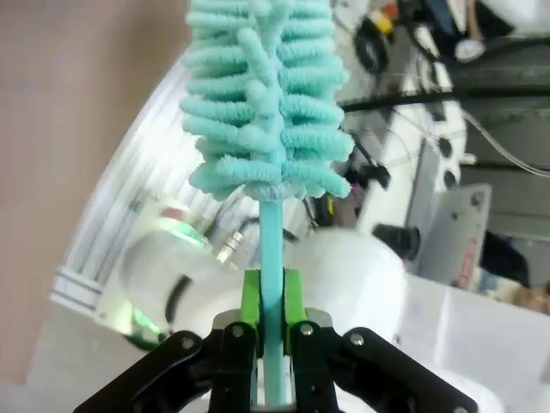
Input: How far away does point [346, 360] sit from the point where this was shot, in centimeters? Tell me briefly.
Output: The range from the camera to point [346, 360] is 9.3 centimeters.
Input: How far away does point [335, 142] sit from the point where this was shot, in centimeters? Tell me briefly.
Output: The range from the camera to point [335, 142] is 10.6 centimeters.
Input: How far away does point [82, 54] sit from the point where this was shot, in centimeters? Tell me briefly.
Output: The range from the camera to point [82, 54] is 26.4 centimeters.
Input: How far away does point [383, 356] sit from the point where this was shot, in centimeters? Tell me briefly.
Output: The range from the camera to point [383, 356] is 8.8 centimeters.
Input: How far away does point [310, 184] sit from the point where this was shot, in centimeters? Tell me briefly.
Output: The range from the camera to point [310, 184] is 11.1 centimeters.
Input: How far away does point [516, 141] sit from the point where this was shot, in centimeters? Tell me briefly.
Output: The range from the camera to point [516, 141] is 207.9 centimeters.
Input: What is the distance between point [335, 142] and point [27, 185], measured point to point, in centimeters? Tell me briefly.
Output: The distance from point [335, 142] to point [27, 185] is 31.4 centimeters.
